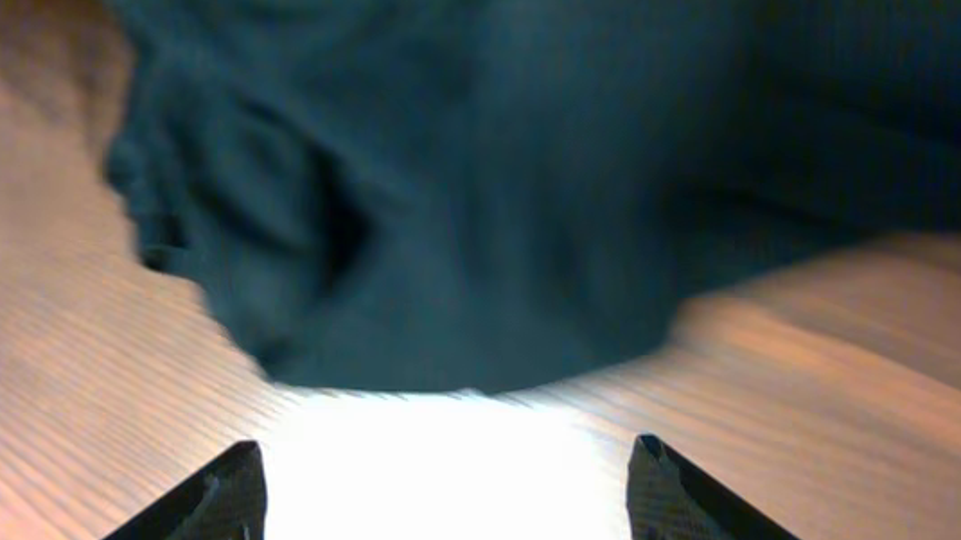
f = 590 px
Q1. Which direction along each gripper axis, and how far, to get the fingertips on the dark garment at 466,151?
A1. right 1 cm, up 3 cm, forward 12 cm

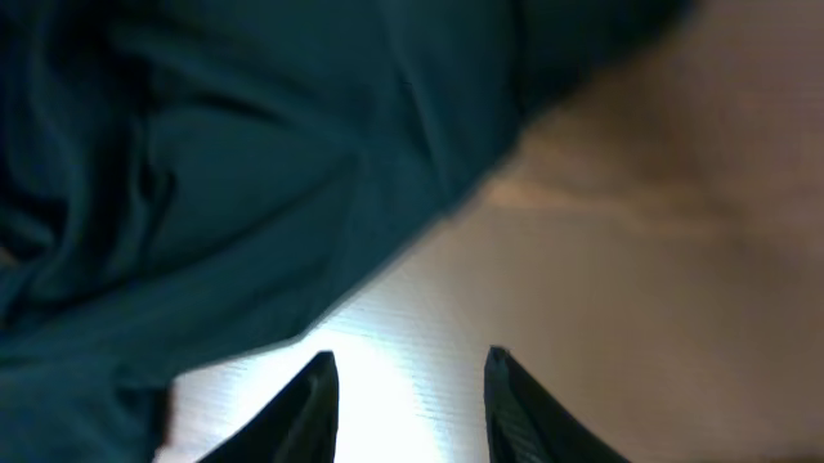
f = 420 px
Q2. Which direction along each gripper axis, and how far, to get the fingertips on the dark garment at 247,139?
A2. left 10 cm, up 1 cm, forward 20 cm

